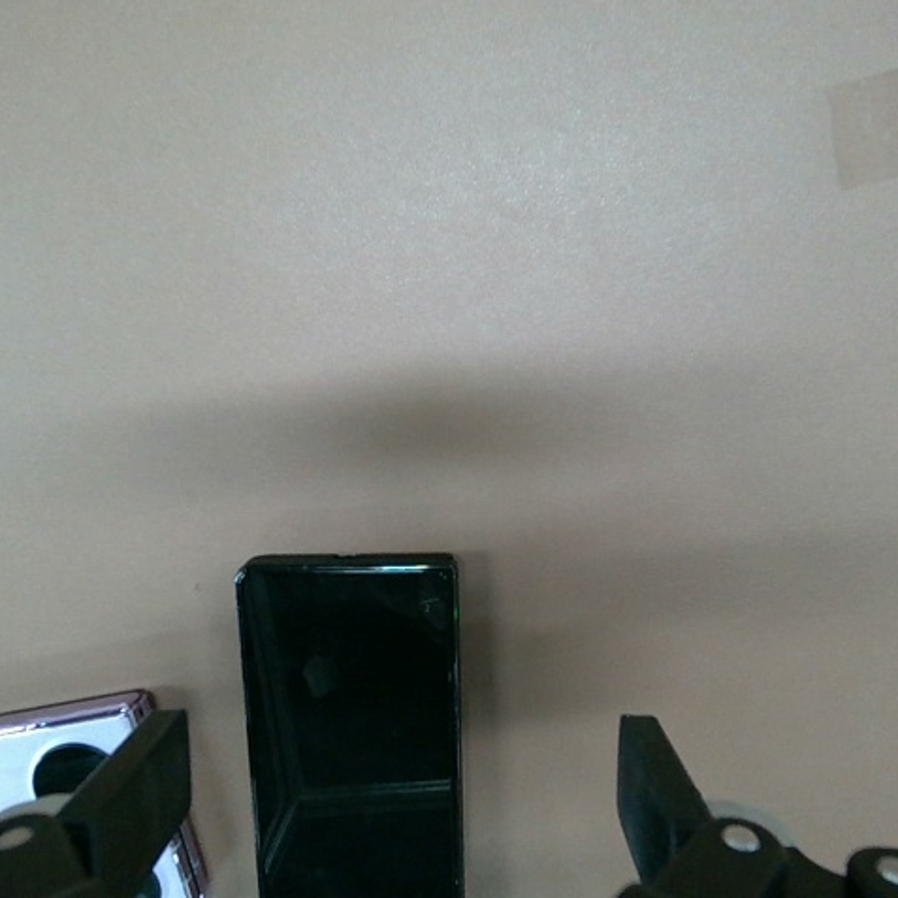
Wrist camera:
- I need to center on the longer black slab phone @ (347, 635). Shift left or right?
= left
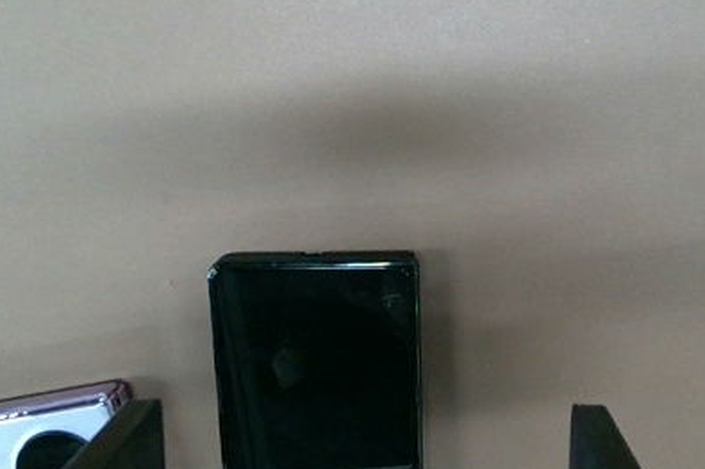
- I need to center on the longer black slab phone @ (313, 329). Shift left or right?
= left
